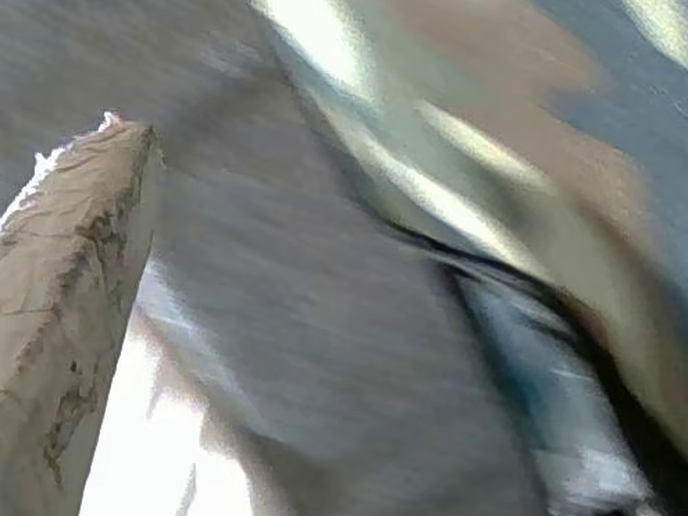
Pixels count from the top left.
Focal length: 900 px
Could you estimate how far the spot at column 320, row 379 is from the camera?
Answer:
77.4 cm
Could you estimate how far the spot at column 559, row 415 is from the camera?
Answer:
76.7 cm
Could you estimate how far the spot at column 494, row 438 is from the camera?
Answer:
83.8 cm
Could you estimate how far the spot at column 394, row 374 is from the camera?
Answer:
79.4 cm
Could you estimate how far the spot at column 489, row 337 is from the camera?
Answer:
79.3 cm
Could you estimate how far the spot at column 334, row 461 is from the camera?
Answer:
79.7 cm
